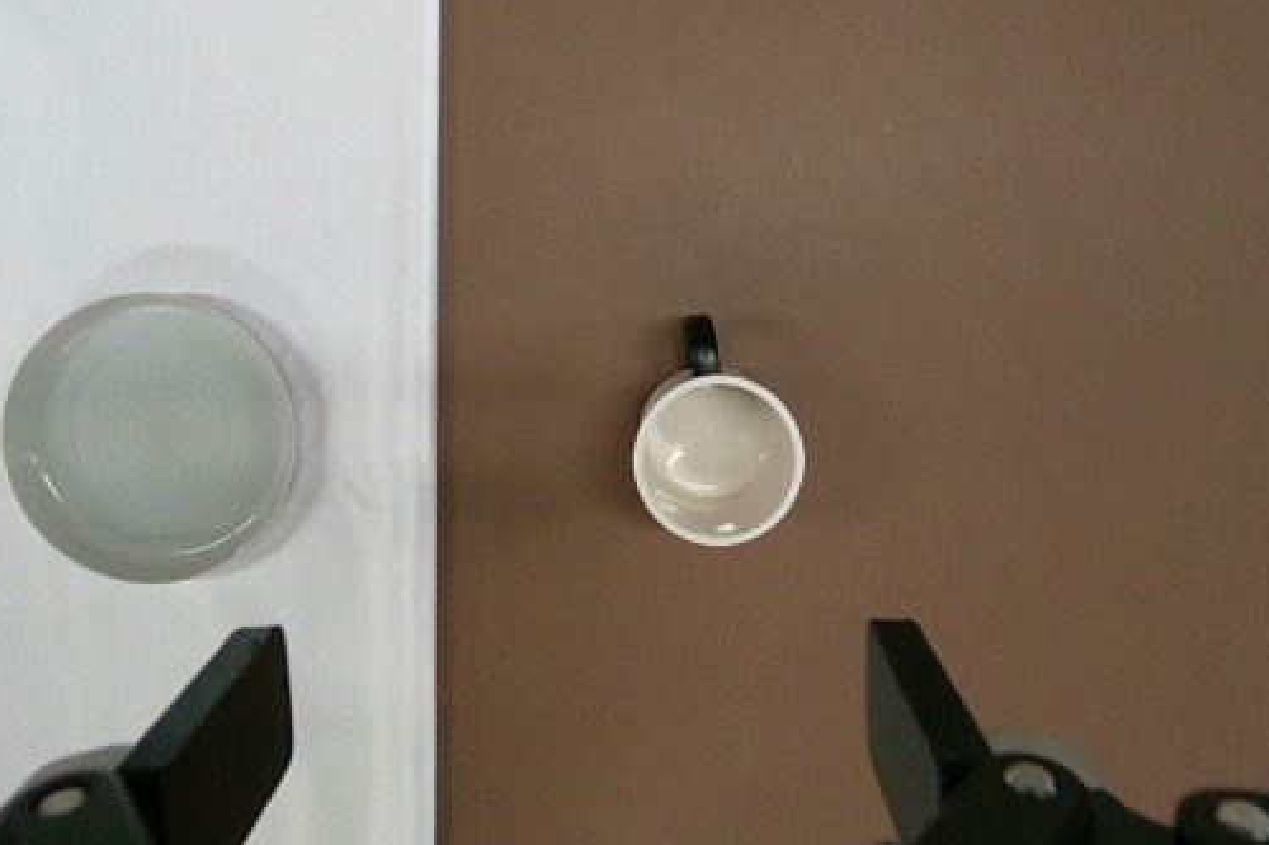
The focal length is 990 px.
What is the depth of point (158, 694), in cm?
63.6
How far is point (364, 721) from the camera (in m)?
0.64
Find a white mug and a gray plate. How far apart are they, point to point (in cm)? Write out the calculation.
White mug: pixel (719, 460), depth ~ 62.1 cm
Gray plate: pixel (151, 435), depth ~ 62.2 cm
Offset across the image ~ 36.2 cm
Depth offset = 62.2 - 62.1 = 0.1 cm
Distance = sqrt(offset across the image**2 + depth offset**2) = sqrt(36.2**2 + 0.1**2) = 36.2 cm
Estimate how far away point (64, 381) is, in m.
0.62
